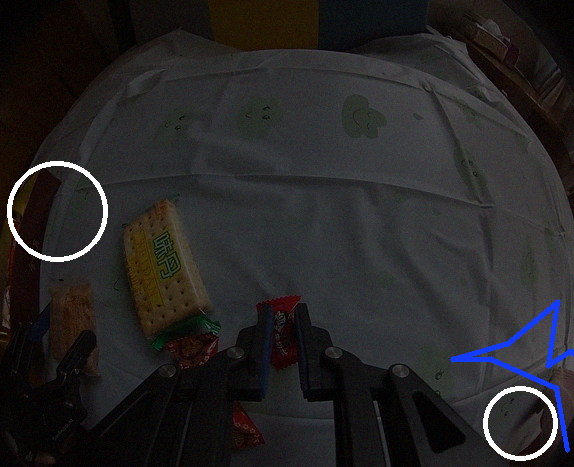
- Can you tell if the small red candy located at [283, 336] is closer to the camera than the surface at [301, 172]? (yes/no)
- yes
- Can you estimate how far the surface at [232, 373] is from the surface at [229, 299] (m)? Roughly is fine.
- about 0.07m
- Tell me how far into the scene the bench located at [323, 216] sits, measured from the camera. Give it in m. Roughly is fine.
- about 0.15m
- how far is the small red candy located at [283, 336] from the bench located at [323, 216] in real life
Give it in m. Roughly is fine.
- about 0.08m
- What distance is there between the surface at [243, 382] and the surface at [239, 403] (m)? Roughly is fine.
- about 0.07m
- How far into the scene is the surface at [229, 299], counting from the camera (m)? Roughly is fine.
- about 0.14m
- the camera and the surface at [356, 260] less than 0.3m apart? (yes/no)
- yes
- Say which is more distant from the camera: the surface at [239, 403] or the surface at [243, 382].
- the surface at [239, 403]
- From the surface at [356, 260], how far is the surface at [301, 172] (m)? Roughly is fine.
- about 0.08m
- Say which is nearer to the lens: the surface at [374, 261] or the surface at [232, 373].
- the surface at [232, 373]
